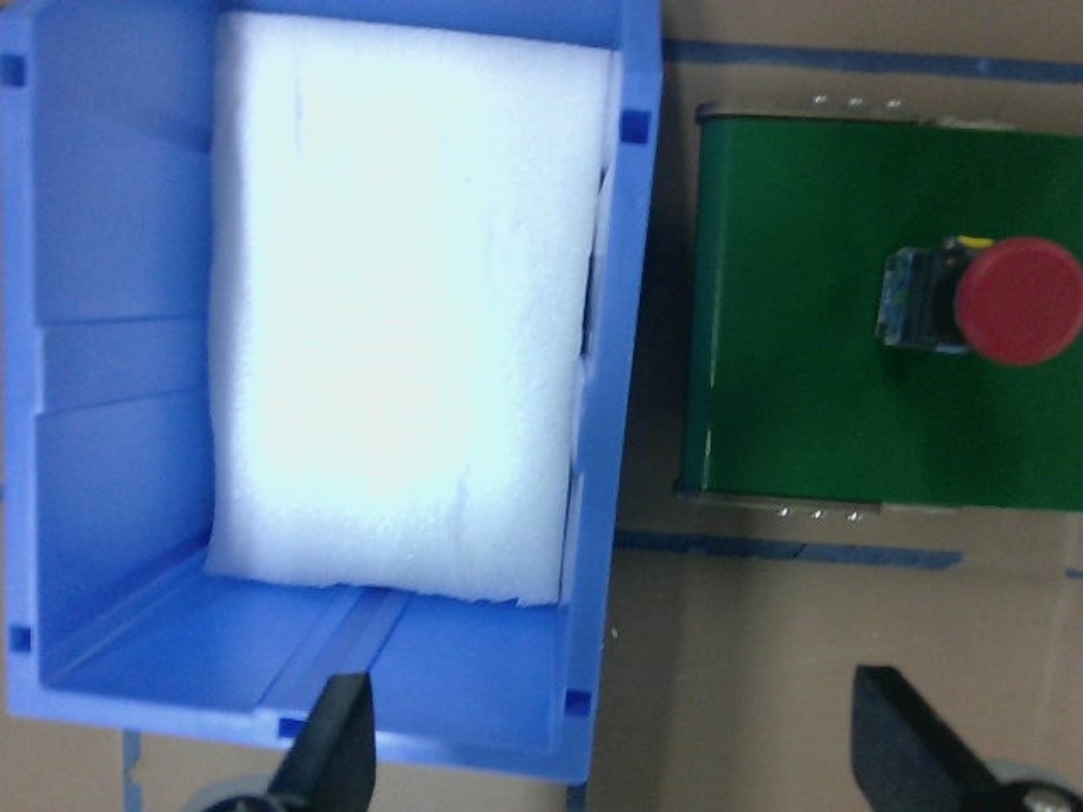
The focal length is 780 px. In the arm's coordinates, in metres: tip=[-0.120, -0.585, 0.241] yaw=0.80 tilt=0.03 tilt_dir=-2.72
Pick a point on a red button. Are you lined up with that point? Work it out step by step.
Red button: pixel (1021, 288)
Where the gripper would land: (594, 557)
Error right in the image ≈ 0.123 m
Error up in the image ≈ 0.082 m
Image right, in the arm's axes = (cos(yaw), sin(yaw)) = (cos(0.80), sin(0.80)) = (0.697, 0.717)
Image up, in the arm's axes = (-sin(yaw), cos(yaw)) = (-0.717, 0.697)
Move = error right × image right + error up × image up = 0.123 × (0.697, 0.717) + 0.082 × (-0.717, 0.697) = (0.027, 0.145) m
New position = tip + move = (-0.120, -0.585) + (0.027, 0.145) = (-0.093, -0.440) m
Length of the move = √(0.027² + 0.145²) = 0.147 m
Lined up (within 0.02 m)? 0.147 ≥ 0.02, so no
